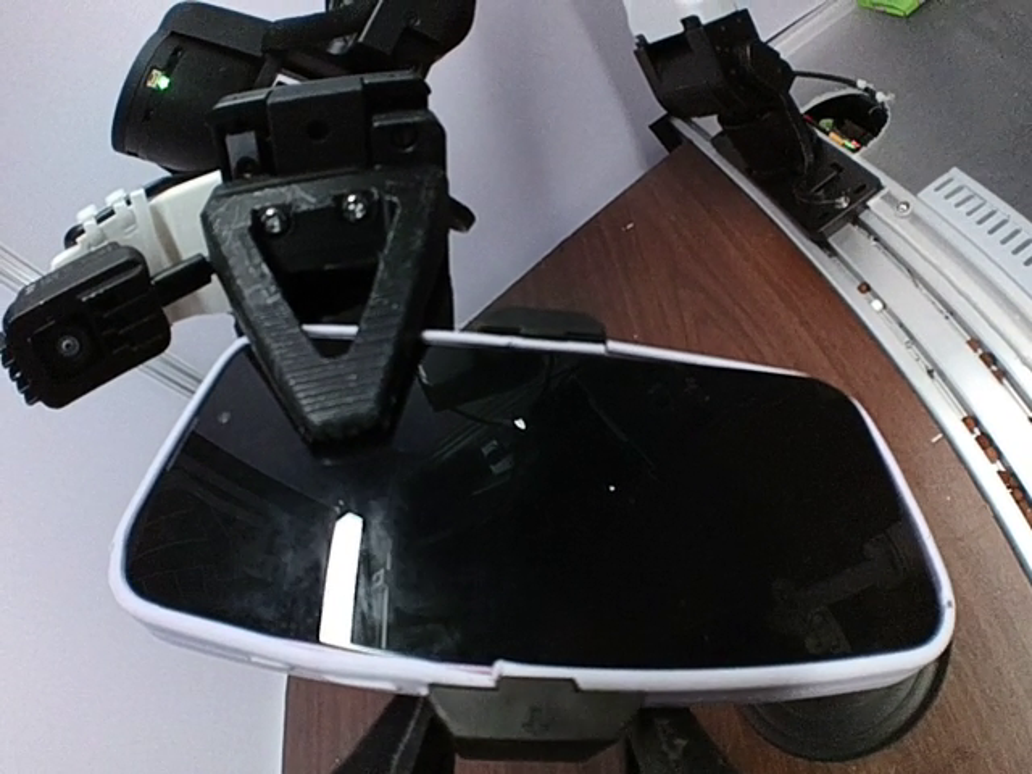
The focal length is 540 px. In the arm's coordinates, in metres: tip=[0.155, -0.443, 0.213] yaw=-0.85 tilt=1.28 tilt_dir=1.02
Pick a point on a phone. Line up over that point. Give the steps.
Phone: at (574, 508)
Where the gripper would land: (535, 685)
Error right in the picture ≈ 0.025 m
Error up in the picture ≈ 0.022 m
Picture right, in the arm's axes = (cos(yaw), sin(yaw)) = (cos(-0.85), sin(-0.85)) = (0.660, -0.751)
Picture up, in the arm's axes = (-sin(yaw), cos(yaw)) = (0.751, 0.660)
Move = error right × picture right + error up × picture up = 0.025 × (0.660, -0.751) + 0.022 × (0.751, 0.660) = (0.033, -0.004) m
Goal = tip + move = (0.155, -0.443) + (0.033, -0.004) = (0.188, -0.447) m
Length of the move = √(0.033² + (-0.004)²) = 0.033 m
Lined up already (within 0.02 m)? 0.033 ≥ 0.02, so no
